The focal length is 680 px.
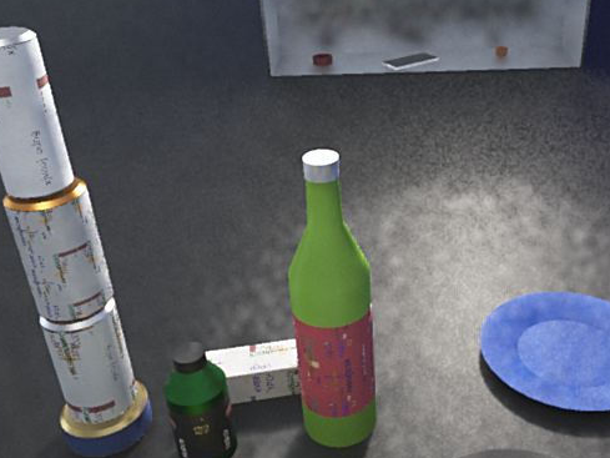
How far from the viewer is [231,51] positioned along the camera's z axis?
204.5cm

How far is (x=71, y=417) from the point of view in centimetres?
72.3

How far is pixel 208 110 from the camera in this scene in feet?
5.259

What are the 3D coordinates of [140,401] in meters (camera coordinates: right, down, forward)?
(-0.167, 0.176, 0.732)

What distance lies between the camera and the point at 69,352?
26.05 inches

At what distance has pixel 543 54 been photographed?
1799 millimetres

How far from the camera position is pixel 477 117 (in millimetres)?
1444

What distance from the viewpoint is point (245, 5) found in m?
2.625

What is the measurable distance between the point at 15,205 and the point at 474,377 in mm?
496

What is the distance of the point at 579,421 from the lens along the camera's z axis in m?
0.687

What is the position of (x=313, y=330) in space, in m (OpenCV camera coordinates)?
(0.009, 0.091, 0.627)
